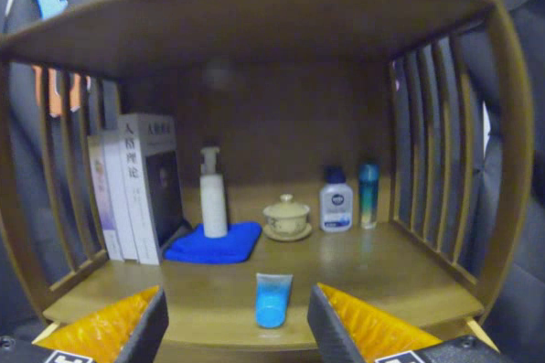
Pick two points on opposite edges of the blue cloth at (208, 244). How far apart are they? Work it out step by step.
Physical span ≈ 14.8 cm
Edge pixels: (169, 247), (256, 241)
Apparent span = √((256 − 169)² + (247 − 241)²) = 87 px
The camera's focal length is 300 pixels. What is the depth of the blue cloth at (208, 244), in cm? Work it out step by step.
Distance from the camera = focal length × physical span ÷ apparent span = 300 × 14.8 ÷ 87 = 51.0 cm
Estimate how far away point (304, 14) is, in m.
0.279
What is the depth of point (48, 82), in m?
0.322
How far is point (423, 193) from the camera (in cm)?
39.4
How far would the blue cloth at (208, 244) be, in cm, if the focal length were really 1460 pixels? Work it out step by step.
Distance from the camera = focal length × physical span ÷ apparent span = 1460 × 14.8 ÷ 87 = 248.4 cm
